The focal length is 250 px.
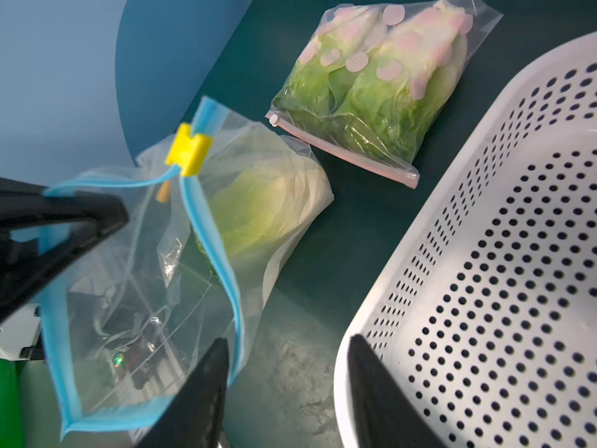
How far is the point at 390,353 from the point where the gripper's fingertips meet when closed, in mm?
205

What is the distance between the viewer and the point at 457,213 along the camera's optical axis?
0.241 m

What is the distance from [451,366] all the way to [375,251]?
0.119 metres

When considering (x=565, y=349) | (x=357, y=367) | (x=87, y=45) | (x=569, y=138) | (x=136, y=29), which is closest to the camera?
(x=357, y=367)

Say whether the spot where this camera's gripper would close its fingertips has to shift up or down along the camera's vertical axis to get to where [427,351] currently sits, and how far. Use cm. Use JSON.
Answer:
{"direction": "down", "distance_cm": 6.6}

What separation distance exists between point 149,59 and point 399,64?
601mm

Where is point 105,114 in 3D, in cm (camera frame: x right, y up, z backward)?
(-45.6, 24.2, -54.6)

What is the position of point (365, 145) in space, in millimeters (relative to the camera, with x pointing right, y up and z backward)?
(73, 82, -280)

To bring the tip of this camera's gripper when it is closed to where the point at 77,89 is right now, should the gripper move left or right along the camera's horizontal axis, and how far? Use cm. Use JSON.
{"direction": "left", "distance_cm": 47.4}

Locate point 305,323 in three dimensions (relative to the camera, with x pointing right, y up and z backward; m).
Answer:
(0.008, -0.114, -0.319)

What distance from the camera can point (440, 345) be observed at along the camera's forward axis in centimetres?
25.0

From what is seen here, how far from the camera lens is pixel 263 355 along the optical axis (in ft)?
1.093

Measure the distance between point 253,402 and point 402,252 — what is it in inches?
10.19

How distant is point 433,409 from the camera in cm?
24.0

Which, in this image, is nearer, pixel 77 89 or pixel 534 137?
pixel 534 137

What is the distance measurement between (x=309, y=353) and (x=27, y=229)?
28.0cm

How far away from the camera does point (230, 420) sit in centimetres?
32.9

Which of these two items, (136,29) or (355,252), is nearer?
(355,252)

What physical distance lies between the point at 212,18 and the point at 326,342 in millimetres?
771

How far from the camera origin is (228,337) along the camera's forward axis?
367 millimetres

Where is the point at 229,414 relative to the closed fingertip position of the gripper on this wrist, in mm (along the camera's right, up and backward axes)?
(-84, -183, -234)

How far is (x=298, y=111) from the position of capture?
32.5 centimetres

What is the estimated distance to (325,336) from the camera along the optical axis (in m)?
0.304

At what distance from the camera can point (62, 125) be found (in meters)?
0.499

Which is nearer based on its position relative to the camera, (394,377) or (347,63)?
(394,377)

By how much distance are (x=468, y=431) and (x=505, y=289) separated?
0.378 ft

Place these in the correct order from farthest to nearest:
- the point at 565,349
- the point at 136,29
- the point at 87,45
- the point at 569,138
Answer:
the point at 136,29, the point at 87,45, the point at 569,138, the point at 565,349
